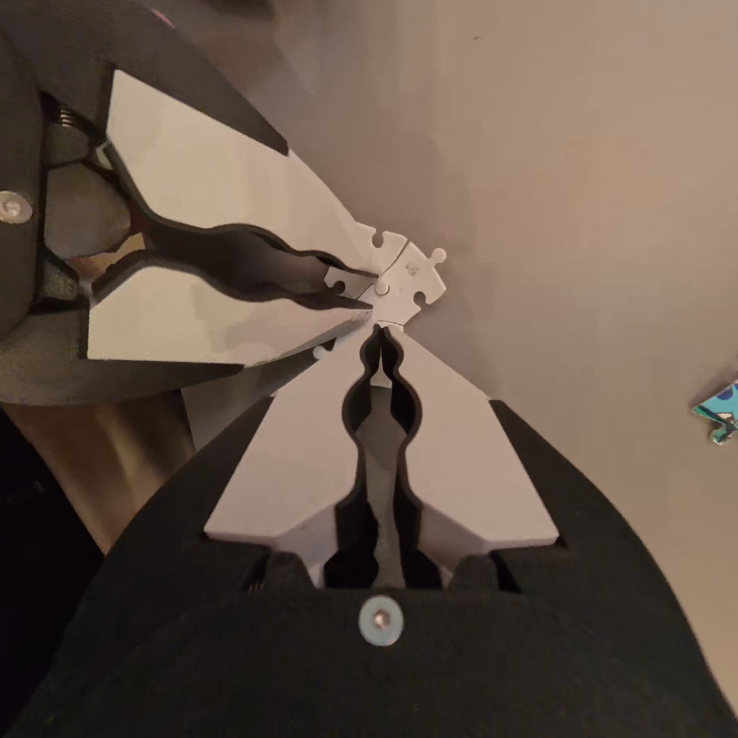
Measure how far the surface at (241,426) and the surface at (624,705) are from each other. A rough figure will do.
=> 8 cm
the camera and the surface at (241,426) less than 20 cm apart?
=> yep
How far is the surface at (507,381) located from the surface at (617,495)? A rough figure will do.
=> 6 cm
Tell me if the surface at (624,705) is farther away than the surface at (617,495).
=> nope
